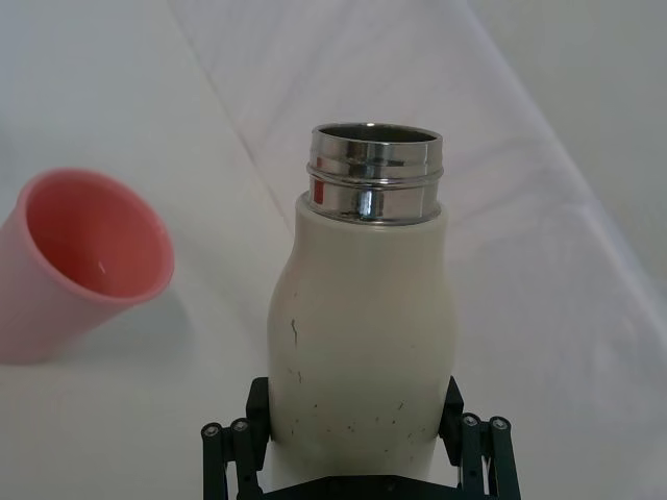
Tell me the distance from the viewpoint to the spot at (x=104, y=46). (Unit: inches)
Approximately 15.6 in.
which of the spot at (x=106, y=327) and the spot at (x=460, y=224) does the camera see from farther away
The spot at (x=460, y=224).
Next: the spot at (x=297, y=190) or the spot at (x=524, y=326), which is closer to the camera?
The spot at (x=524, y=326).
